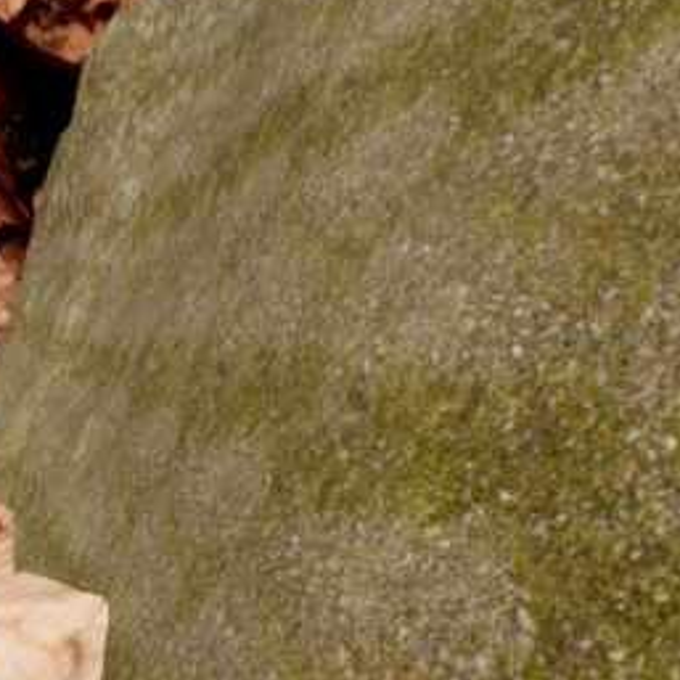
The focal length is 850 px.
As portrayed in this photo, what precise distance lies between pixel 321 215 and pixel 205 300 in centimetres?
271

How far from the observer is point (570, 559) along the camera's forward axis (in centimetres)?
401

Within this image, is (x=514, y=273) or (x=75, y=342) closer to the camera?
(x=514, y=273)

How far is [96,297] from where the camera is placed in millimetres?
18489

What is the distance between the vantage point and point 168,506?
854 centimetres

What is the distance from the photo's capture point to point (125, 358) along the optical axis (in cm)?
1384

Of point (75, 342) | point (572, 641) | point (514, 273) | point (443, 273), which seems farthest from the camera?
point (75, 342)

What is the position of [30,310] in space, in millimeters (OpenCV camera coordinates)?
(-8869, -841, 23633)

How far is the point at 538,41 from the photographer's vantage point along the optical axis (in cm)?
691

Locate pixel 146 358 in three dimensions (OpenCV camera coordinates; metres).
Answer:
(-2.86, 0.29, 12.33)

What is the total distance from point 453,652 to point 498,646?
0.90 feet

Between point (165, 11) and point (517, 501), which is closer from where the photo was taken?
point (517, 501)

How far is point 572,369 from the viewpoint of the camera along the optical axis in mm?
4694

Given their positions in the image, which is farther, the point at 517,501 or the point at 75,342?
the point at 75,342

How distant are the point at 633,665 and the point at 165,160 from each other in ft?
54.5

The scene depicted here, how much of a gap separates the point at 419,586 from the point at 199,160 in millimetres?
12775

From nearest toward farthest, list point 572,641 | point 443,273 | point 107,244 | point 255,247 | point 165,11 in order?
point 572,641, point 443,273, point 255,247, point 107,244, point 165,11

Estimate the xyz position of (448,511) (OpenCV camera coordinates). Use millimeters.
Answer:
(578, 975, 4803)

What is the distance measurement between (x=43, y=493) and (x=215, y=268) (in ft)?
21.6

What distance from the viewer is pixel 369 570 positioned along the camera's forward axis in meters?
5.03

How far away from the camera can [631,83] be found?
5.74 metres

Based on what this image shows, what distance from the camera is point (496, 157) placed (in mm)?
6511

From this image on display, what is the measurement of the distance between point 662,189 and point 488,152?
6.21 feet
